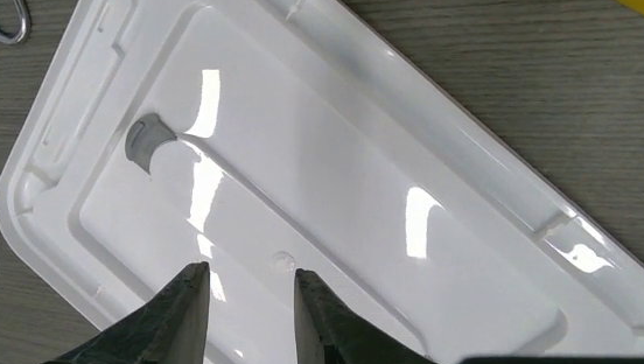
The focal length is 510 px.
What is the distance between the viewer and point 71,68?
235 millimetres

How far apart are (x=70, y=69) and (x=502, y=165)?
0.198 metres

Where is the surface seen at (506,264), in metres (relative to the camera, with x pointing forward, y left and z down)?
(0.224, -0.078, 0.036)

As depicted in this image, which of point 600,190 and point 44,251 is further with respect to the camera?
point 44,251

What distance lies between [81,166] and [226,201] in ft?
0.277

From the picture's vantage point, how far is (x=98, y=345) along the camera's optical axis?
81 mm

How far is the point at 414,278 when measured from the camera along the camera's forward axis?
0.773ft

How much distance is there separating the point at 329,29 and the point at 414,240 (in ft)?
0.321

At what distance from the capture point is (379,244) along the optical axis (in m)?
0.235

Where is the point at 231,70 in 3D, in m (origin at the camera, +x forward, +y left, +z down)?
(0.226, 0.041, -0.050)

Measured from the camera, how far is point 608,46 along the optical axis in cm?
19.6

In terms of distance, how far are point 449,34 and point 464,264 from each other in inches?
3.80

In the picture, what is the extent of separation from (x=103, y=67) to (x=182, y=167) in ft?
0.199

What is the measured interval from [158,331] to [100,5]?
0.184m

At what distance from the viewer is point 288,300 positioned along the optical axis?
0.255 meters

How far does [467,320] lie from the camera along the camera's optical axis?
0.773 ft

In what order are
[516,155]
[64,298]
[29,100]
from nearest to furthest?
1. [516,155]
2. [29,100]
3. [64,298]

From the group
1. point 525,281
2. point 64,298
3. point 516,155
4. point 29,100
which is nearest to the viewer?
point 516,155

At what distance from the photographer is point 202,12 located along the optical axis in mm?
221

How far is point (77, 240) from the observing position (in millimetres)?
270

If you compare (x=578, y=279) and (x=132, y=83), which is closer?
(x=578, y=279)

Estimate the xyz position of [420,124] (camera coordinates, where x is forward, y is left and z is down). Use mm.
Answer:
(210, -38, -23)

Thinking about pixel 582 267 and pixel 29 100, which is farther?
pixel 29 100
